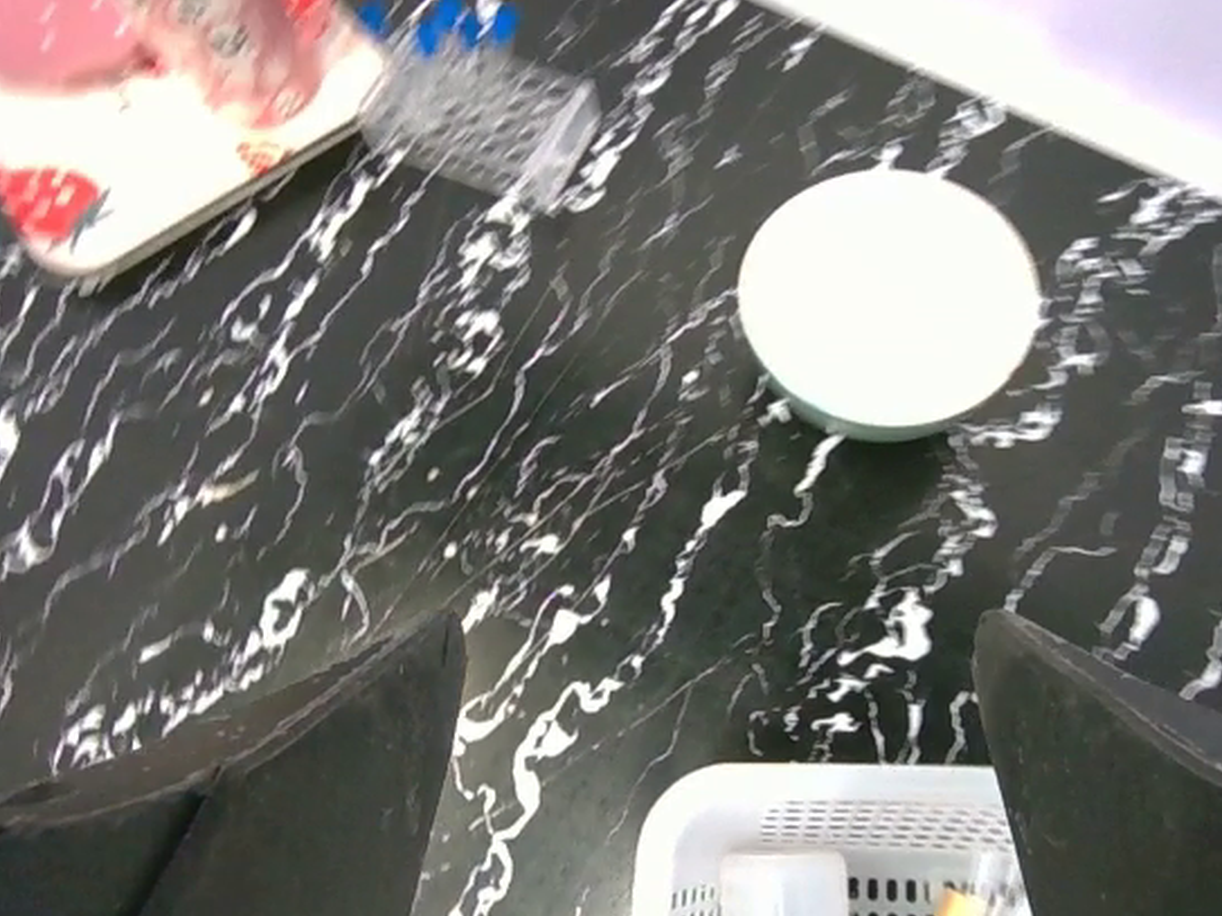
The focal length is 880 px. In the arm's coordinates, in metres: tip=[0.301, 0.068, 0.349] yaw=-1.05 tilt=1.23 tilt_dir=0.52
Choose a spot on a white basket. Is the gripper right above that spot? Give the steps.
White basket: pixel (698, 865)
Where the gripper would land: (729, 755)
Gap right in the image ≈ -0.013 m
Gap up in the image ≈ -0.043 m
Image right, in the arm's axes = (cos(yaw), sin(yaw)) = (cos(-1.05), sin(-1.05)) = (0.498, -0.867)
Image up, in the arm's axes = (-sin(yaw), cos(yaw)) = (0.867, 0.498)
Move = gap right · image right + gap up · image up = -0.013 · (0.498, -0.867) + (-0.043) · (0.867, 0.498) = (-0.044, -0.010) m
Goal = tip + move = (0.301, 0.068) + (-0.044, -0.010) = (0.257, 0.058) m
Distance to move = √((-0.044)² + (-0.010)²) = 0.045 m
Lined up (within 0.02 m)? 0.045 ≥ 0.02, so no
